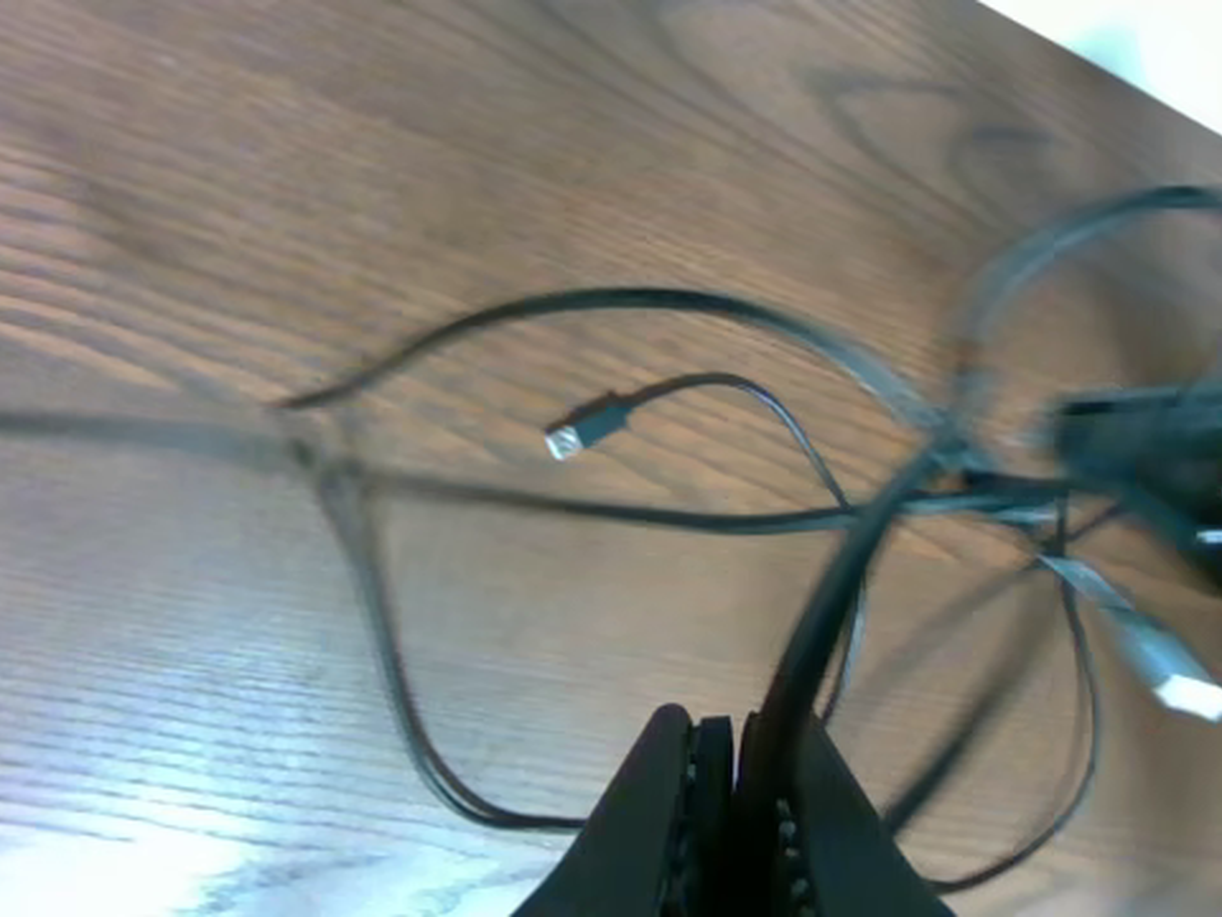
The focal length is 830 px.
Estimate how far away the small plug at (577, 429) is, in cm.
42.0
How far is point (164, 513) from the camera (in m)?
0.339
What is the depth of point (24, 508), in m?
0.320
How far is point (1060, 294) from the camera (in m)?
0.538
